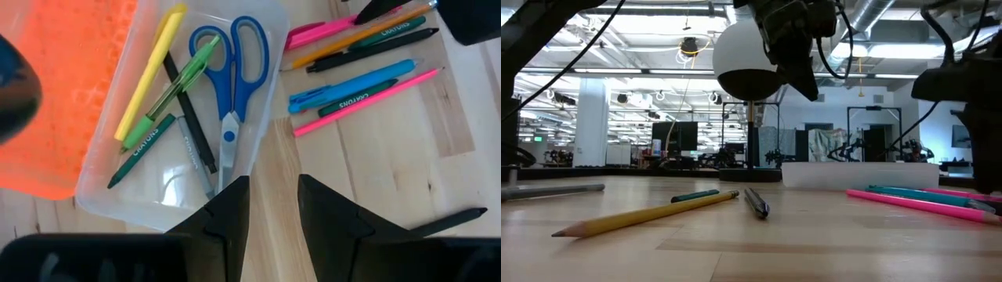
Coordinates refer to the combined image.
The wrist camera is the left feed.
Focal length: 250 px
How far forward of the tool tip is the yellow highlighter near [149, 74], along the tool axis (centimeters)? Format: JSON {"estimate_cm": 13.7}
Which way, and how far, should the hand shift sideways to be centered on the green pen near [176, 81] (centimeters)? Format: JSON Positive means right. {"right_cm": -7.9}
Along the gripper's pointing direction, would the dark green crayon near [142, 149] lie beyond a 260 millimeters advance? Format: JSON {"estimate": false}
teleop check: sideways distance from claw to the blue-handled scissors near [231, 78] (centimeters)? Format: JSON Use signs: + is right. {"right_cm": -3.1}
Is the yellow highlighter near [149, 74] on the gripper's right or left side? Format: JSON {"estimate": "left"}
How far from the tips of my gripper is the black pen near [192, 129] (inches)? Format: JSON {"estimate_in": 5.8}
